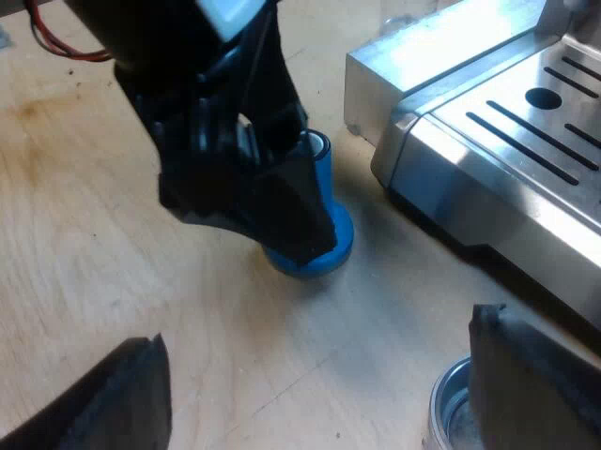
From this vantage point, how far off is the point at [165, 202]?
Answer: 18.8 cm
From this vantage point, how far off is the metal holder located at [449, 408]?
Answer: 22.6 cm
From this vantage point, how far off is the point at [202, 422]?
Answer: 25.1 cm
From this vantage point, how far off is the point at [187, 218]?
Answer: 19.2 cm
From this vantage point, how far off is the point at [300, 217]?
Answer: 22.3 cm
From this vantage point, how far off is the point at [562, 176]?
Answer: 26.9 cm
What's the range from the camera to the point at [498, 347]?
Answer: 10.0 cm
